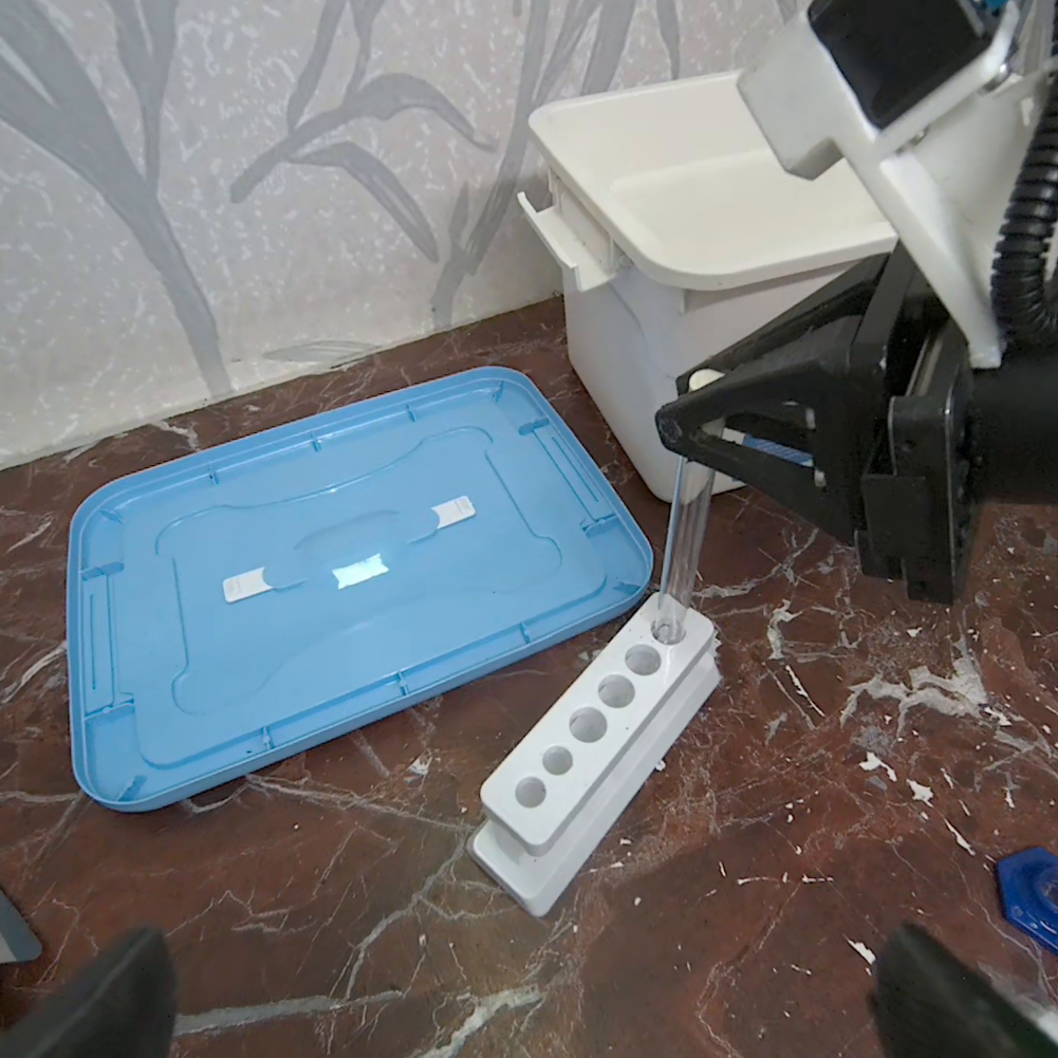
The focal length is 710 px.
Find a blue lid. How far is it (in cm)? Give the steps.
Location: (327, 569)
Endpoints: (70, 671), (593, 463)
Apparent size = sqrt((593 - 70)^2 + (671 - 463)^2) = 563 px
True size ≈ 34.4 cm
Depth = focal length * true size / apparent size = 710 * 34.4 / 563 = 43.4 cm
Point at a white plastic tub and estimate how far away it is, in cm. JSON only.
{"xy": [657, 304], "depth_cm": 37.6}
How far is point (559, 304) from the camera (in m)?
0.651
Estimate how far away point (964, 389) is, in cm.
17.8
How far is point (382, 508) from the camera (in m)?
0.486
